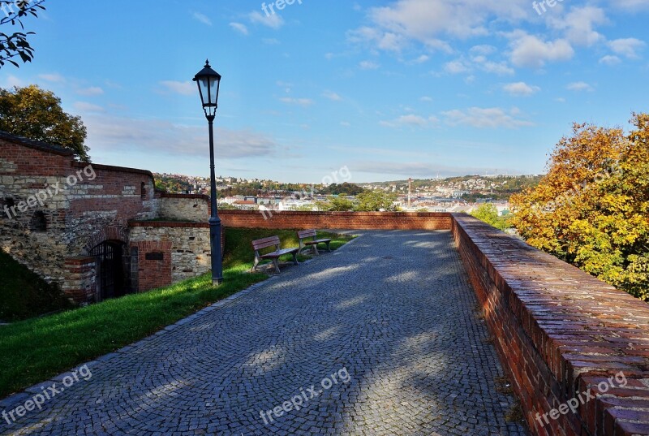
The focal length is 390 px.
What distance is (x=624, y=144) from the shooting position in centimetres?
1453

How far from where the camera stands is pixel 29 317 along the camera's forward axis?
9336mm

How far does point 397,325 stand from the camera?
5.40m

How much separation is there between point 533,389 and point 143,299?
654 cm

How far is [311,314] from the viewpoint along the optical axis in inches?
237

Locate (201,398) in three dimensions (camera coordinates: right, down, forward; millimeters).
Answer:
(-1099, 1610, 3490)

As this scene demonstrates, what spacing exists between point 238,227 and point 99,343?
722 inches

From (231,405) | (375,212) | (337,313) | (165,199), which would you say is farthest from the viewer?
(375,212)

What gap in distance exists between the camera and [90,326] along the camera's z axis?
17.7ft

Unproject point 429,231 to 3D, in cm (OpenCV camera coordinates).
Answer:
(544, 71, 2022)

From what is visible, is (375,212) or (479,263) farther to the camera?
(375,212)

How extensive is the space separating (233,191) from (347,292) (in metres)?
70.5

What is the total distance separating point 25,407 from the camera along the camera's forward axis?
3.37 meters

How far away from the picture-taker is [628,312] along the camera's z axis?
2.83 metres

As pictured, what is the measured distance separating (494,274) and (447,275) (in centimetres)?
446

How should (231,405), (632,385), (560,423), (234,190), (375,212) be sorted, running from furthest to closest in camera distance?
1. (234,190)
2. (375,212)
3. (231,405)
4. (560,423)
5. (632,385)

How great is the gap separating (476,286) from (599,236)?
830 centimetres

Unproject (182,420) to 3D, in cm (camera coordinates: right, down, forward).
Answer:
(-114, 163, 313)

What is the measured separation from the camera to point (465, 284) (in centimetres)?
784

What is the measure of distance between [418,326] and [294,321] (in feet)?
5.80

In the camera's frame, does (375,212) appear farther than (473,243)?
Yes

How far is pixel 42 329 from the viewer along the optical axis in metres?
5.52

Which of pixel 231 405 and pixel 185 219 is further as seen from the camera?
pixel 185 219
